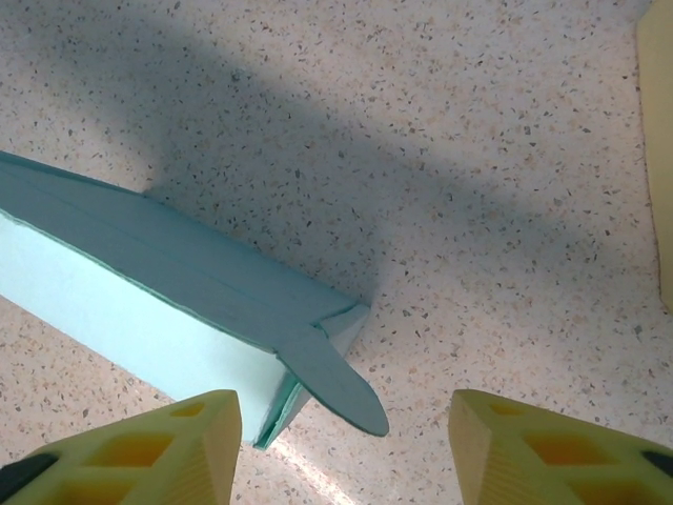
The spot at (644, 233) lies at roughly twenty centimetres from the camera.
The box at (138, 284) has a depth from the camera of twelve centimetres.
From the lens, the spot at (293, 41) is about twenty-four centimetres away.
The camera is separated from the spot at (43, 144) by twenty-seven centimetres.
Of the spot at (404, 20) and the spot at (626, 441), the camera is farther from the spot at (404, 20).
